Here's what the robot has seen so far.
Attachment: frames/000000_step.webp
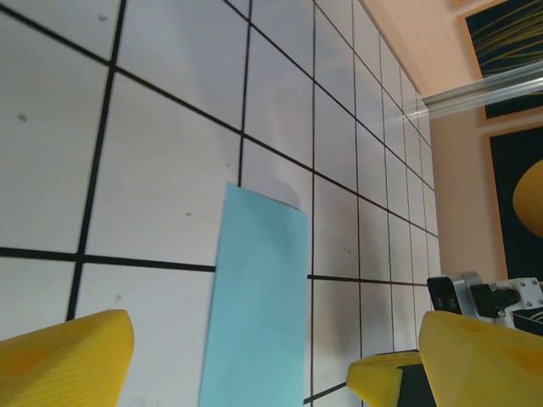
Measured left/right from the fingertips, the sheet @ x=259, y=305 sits 1 cm to the left.
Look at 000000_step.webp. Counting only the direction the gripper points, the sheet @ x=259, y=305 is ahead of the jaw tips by 12 cm.
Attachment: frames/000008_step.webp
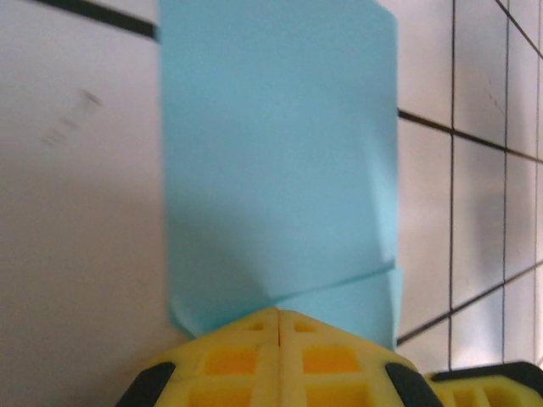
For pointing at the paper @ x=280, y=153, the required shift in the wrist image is up.
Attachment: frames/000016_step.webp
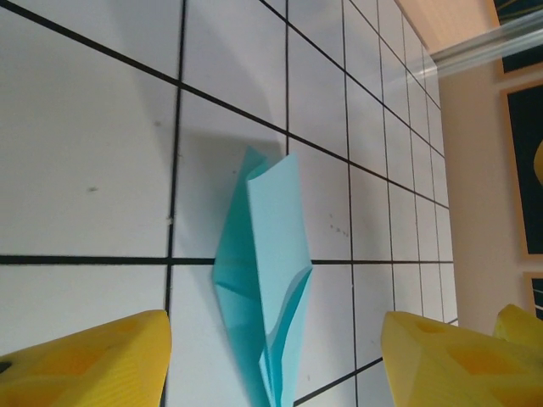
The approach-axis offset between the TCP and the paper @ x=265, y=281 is 8 cm.
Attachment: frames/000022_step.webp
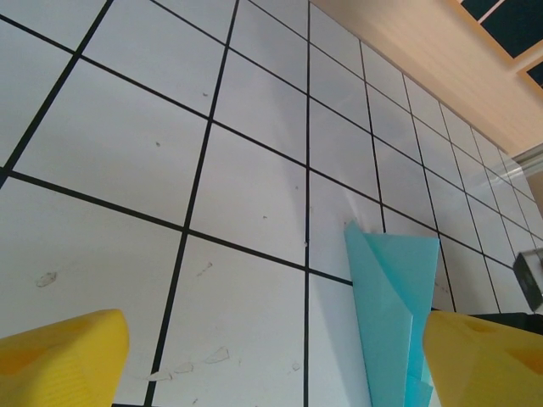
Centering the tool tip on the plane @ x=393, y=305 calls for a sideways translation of 9 cm to the right.
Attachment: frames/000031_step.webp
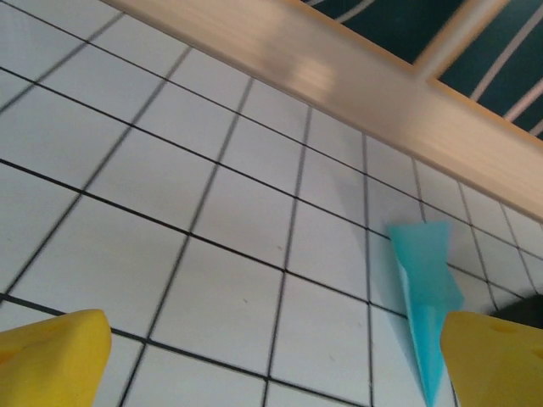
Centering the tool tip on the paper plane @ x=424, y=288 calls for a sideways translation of 17 cm to the right.
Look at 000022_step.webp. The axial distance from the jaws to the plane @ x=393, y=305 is 12 cm.
